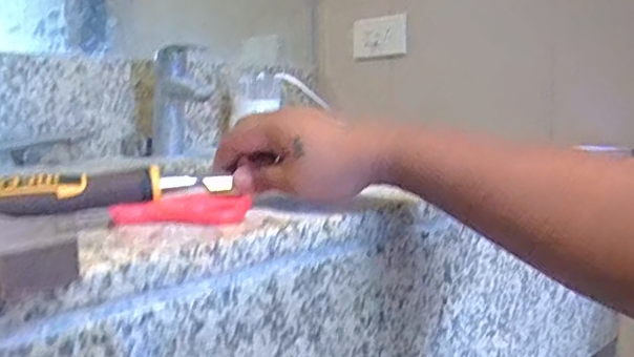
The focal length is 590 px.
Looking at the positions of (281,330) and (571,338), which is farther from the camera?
(571,338)

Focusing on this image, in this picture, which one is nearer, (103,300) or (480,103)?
(103,300)

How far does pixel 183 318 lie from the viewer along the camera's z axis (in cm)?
33.2

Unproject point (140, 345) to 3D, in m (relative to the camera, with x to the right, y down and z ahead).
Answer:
(-0.094, 0.089, 0.314)

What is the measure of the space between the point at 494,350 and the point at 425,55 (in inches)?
23.49

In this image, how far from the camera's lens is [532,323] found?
640 millimetres

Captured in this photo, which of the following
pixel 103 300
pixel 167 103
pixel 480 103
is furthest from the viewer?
pixel 480 103

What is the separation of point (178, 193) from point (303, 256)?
0.365 ft

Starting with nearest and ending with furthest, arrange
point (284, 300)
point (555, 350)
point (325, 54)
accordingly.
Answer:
point (284, 300) → point (555, 350) → point (325, 54)

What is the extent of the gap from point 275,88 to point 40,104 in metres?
0.385

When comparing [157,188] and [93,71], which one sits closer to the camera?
[157,188]

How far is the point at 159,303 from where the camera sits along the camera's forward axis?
321 millimetres

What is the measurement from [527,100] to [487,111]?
0.274 ft

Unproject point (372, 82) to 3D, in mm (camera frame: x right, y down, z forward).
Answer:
(109, -190, 1165)

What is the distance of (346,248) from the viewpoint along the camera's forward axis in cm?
42.3

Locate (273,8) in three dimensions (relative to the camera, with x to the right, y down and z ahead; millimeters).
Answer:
(-95, -371, 1289)

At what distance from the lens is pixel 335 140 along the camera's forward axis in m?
0.401

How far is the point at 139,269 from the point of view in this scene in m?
0.311

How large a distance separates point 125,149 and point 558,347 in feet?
2.218

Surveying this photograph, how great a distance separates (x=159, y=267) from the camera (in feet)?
1.045

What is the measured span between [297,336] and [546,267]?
166 mm

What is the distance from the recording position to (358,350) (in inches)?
17.37

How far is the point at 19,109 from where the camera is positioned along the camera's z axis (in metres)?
0.823
